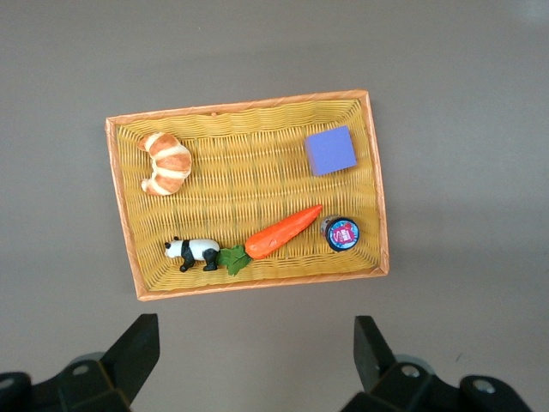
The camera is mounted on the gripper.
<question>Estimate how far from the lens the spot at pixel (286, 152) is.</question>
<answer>0.553m</answer>
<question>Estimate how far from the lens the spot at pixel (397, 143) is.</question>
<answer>0.555m</answer>
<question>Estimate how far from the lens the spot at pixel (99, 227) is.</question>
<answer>0.564m</answer>
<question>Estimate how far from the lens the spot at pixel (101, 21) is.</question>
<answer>0.537m</answer>
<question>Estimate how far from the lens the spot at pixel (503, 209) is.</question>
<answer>0.564m</answer>
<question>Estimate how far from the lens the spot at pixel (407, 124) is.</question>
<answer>0.552m</answer>
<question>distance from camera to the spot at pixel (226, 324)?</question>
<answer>0.578m</answer>
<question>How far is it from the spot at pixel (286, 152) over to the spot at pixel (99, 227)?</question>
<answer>0.344m</answer>
